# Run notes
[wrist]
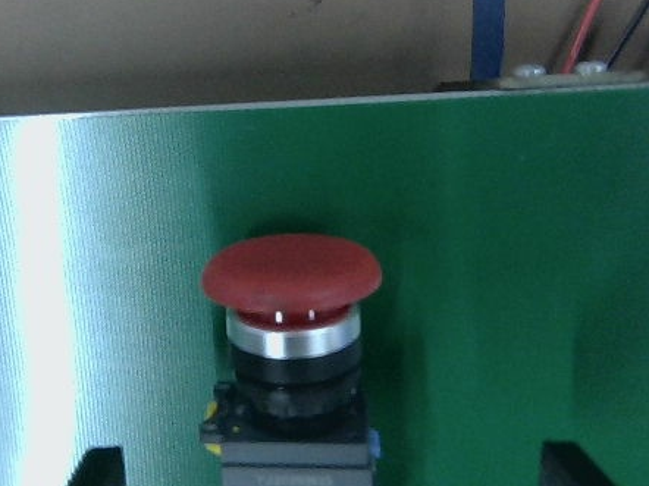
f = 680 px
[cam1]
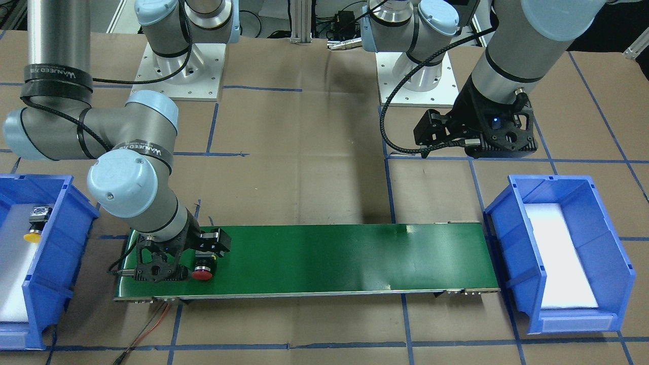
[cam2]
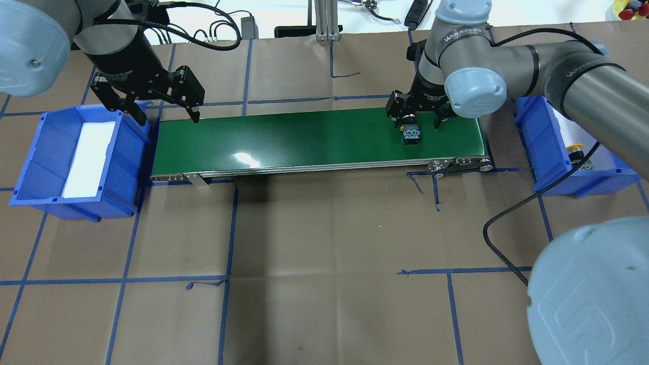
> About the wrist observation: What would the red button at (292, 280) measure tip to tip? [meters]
0.039 metres
